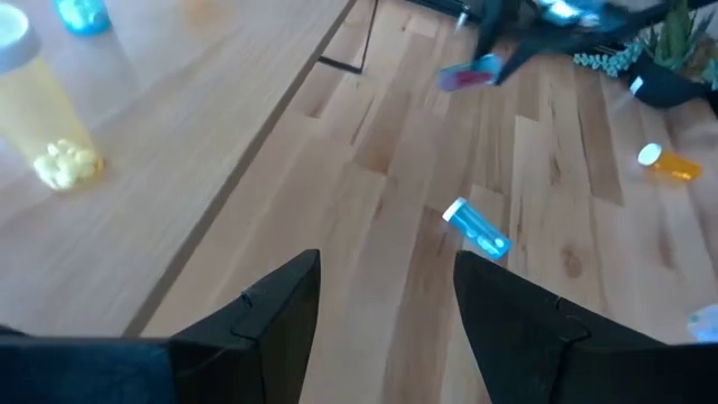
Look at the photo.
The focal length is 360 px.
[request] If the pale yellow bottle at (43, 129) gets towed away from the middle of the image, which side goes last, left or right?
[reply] right
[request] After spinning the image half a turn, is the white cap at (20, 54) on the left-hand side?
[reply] no
